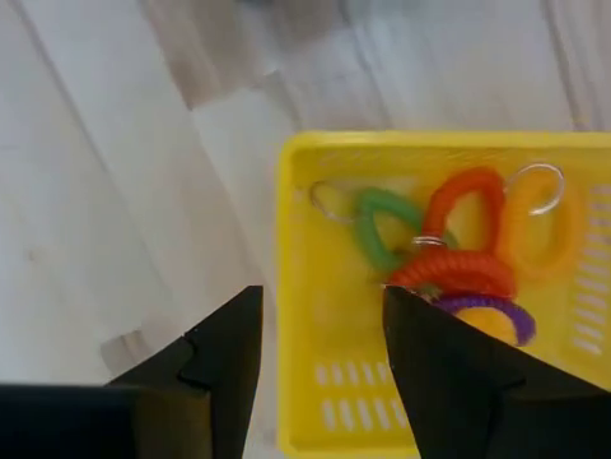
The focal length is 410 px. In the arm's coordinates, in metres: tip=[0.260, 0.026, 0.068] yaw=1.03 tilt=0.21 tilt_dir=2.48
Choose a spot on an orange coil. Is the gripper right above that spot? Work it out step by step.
Orange coil: at (466, 272)
Where the gripper would land: (304, 246)
Gap right in the image ~ 0.063 m
Gap up in the image ~ -0.006 m
Image right, in the arm's axes = (cos(yaw), sin(yaw)) = (cos(1.03), sin(1.03)) = (0.515, 0.857)
Image up, in the arm's axes = (-sin(yaw), cos(yaw)) = (-0.857, 0.515)
Move = gap right * image right + gap up * image up = 0.063 * (0.515, 0.857) + (-0.006) * (-0.857, 0.515) = (0.038, 0.051) m
Goal = tip + move = (0.260, 0.026) + (0.038, 0.051) = (0.298, 0.077) m
Distance to move = sqrt(0.038**2 + 0.051**2) = 0.064 m
Lined up (within 0.02 m)? 0.064 >= 0.02, so no
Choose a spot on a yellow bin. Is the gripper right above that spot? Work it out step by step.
Yellow bin: at (610, 311)
Where the gripper would land: (304, 246)
Gap right in the image ~ 0.134 m
Gap up in the image ~ -0.028 m
Image right, in the arm's axes = (cos(yaw), sin(yaw)) = (cos(1.03), sin(1.03)) = (0.515, 0.857)
Image up, in the arm's axes = (-sin(yaw), cos(yaw)) = (-0.857, 0.515)
Move = gap right * image right + gap up * image up = 0.134 * (0.515, 0.857) + (-0.028) * (-0.857, 0.515) = (0.093, 0.100) m
Goal = tip + move = (0.260, 0.026) + (0.093, 0.100) = (0.353, 0.126) m
Distance to move = sqrt(0.093**2 + 0.100**2) = 0.137 m
Lined up (within 0.02 m)? 0.137 >= 0.02, so no
